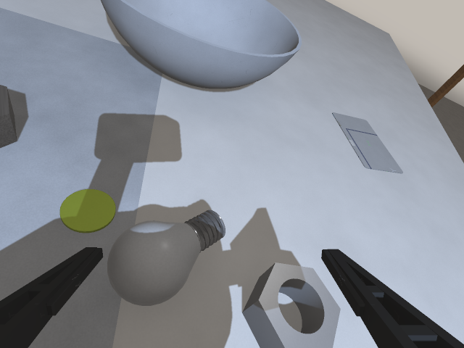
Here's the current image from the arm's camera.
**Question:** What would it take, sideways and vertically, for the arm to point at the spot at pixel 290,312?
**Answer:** 39 mm right and 53 mm down, roughly.

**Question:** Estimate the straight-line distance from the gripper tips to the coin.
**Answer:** I estimate 76 mm.

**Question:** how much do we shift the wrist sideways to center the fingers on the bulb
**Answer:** Around 21 mm left.

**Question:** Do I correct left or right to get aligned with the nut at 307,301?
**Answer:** Right for the nut at 307,301.

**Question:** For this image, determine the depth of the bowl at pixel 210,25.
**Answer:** Somewhere near 313 mm.

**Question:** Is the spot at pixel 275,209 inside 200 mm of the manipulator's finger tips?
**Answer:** Yes.

